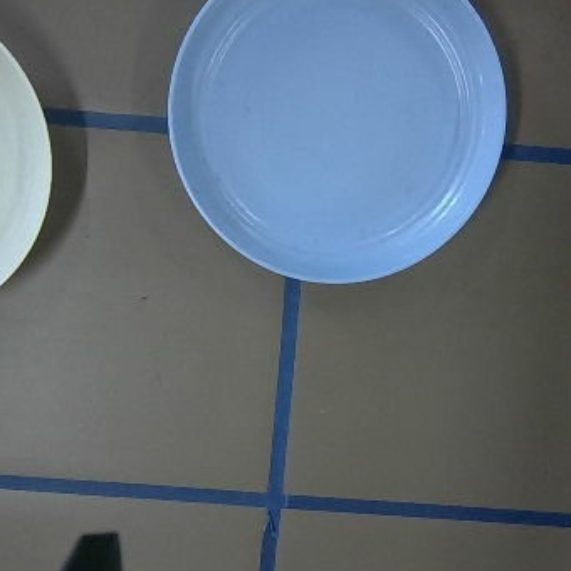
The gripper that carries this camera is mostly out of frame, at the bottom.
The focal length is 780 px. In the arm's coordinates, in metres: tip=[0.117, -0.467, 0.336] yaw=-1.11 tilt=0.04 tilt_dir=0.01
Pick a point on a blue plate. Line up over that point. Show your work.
Blue plate: at (340, 110)
Going straight down, the gripper lands at: (308, 315)
Gap right in the image ~ 0.022 m
Gap up in the image ~ 0.130 m
Image right, in the arm's axes = (cos(yaw), sin(yaw)) = (cos(-1.11), sin(-1.11)) = (0.445, -0.896)
Image up, in the arm's axes = (-sin(yaw), cos(yaw)) = (0.896, 0.445)
Move = gap right * image right + gap up * image up = 0.022 * (0.445, -0.896) + 0.130 * (0.896, 0.445) = (0.126, 0.038) m
Target = tip + move = (0.117, -0.467) + (0.126, 0.038) = (0.243, -0.429) m
Distance to move = sqrt(0.126**2 + 0.038**2) = 0.132 m
Lined up already (within 0.02 m)? 0.132 >= 0.02, so no
